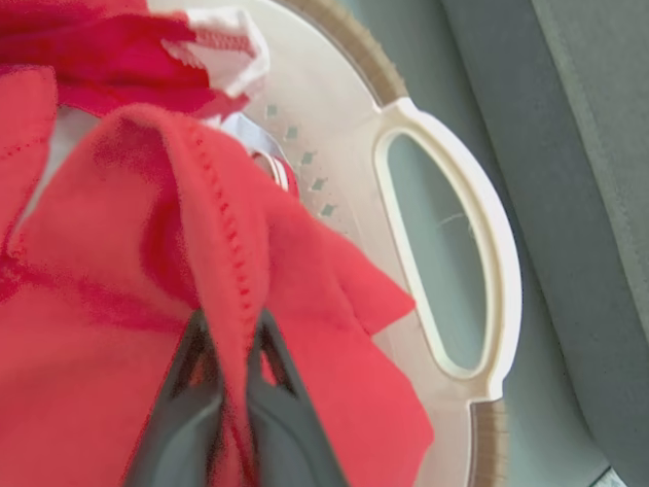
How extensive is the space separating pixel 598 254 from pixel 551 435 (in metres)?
0.168

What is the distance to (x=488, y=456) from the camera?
183 mm

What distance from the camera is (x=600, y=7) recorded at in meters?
0.342

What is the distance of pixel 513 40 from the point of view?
38.6 cm

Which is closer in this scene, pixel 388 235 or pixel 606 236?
pixel 388 235

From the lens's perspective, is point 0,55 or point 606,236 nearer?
point 0,55

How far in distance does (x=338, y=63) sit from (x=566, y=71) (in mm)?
219

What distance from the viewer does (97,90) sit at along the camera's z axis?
14.4 cm

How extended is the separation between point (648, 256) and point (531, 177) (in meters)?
0.093

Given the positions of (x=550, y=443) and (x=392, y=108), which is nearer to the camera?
(x=392, y=108)

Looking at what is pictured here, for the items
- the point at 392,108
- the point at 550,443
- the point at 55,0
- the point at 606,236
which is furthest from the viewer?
the point at 550,443

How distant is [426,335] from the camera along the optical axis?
0.685 ft

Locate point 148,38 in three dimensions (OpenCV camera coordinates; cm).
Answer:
(-5.1, -6.0, 14.3)

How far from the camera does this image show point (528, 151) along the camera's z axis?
0.399 m

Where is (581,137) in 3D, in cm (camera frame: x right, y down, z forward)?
(16.2, -6.7, 36.3)

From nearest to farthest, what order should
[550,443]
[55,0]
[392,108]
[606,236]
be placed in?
[55,0] < [392,108] < [606,236] < [550,443]

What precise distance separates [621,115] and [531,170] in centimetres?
6.8

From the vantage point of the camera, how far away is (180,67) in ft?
0.512

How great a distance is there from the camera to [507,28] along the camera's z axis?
15.25 inches

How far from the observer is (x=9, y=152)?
0.122 m

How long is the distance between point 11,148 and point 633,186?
350 millimetres

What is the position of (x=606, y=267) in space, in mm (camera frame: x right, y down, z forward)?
(182, 17, 369)

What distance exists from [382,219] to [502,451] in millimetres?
97
